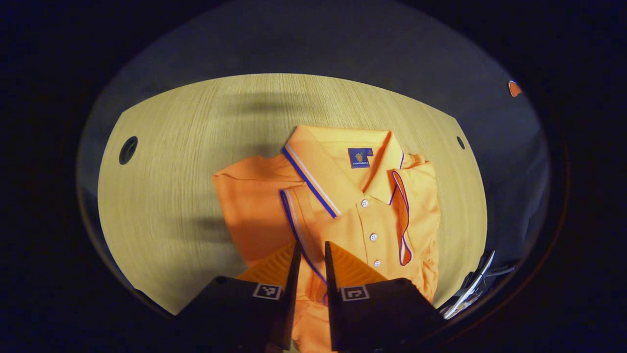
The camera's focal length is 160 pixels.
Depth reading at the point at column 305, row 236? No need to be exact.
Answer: 15 cm
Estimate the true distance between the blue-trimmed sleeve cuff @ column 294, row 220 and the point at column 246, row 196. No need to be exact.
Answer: 6 cm
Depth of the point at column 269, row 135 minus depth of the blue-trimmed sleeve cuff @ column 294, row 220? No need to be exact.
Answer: 3 cm
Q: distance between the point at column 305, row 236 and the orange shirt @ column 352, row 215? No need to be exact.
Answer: 6 cm
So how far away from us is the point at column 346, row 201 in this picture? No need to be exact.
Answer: 18 cm
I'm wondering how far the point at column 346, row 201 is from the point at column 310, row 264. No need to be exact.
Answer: 9 cm
